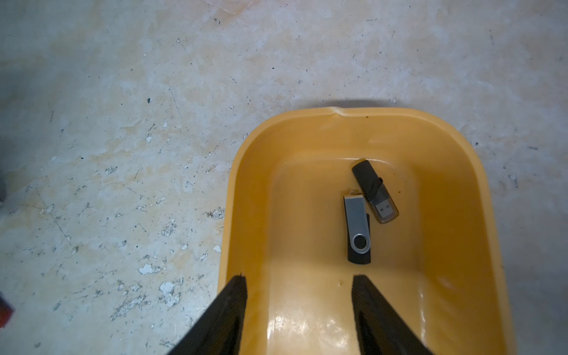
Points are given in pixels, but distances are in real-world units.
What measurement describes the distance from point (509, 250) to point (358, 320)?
0.176 m

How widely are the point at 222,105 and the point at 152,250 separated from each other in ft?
0.520

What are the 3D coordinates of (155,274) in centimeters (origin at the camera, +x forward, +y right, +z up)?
(19.5, -13.2, -9.2)

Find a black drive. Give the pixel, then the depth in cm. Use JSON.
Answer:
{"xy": [373, 192], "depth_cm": 17.7}

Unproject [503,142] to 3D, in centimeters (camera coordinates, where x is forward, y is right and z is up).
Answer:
(18.5, 20.0, 2.8)

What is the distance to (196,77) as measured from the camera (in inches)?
9.18

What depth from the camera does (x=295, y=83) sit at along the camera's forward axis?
0.219 metres

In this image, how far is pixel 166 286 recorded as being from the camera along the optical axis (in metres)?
0.192

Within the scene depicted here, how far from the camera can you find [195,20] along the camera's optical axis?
9.85 inches

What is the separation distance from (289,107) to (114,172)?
8.14 inches

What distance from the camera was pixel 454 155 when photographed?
13.1 centimetres

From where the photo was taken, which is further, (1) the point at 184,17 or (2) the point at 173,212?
(1) the point at 184,17

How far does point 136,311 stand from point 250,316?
12.2cm

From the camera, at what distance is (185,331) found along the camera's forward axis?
0.183 meters

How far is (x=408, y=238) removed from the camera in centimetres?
17.5

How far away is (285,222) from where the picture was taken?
18.8cm

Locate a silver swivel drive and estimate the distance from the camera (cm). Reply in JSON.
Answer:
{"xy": [356, 227], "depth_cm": 17.0}

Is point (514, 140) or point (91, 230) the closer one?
point (514, 140)

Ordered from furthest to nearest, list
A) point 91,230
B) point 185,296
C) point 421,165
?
point 91,230 > point 185,296 > point 421,165
